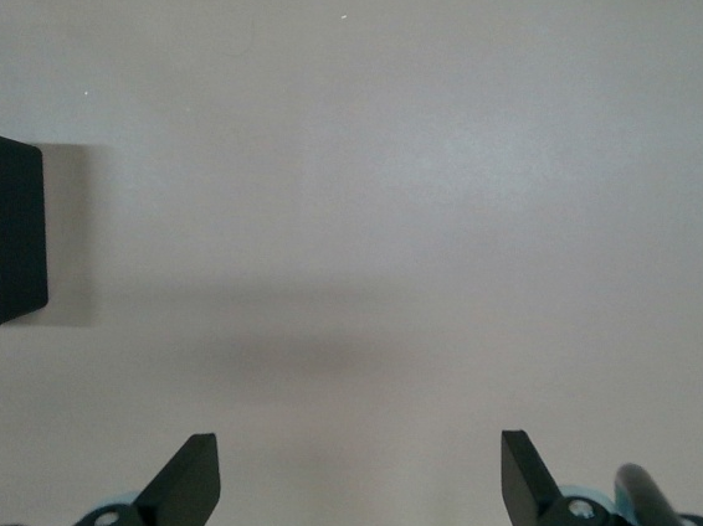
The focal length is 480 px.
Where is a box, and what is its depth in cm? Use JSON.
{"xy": [14, 232], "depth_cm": 59.4}
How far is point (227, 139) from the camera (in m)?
0.650
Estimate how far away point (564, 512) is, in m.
0.103
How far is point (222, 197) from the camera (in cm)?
66.0
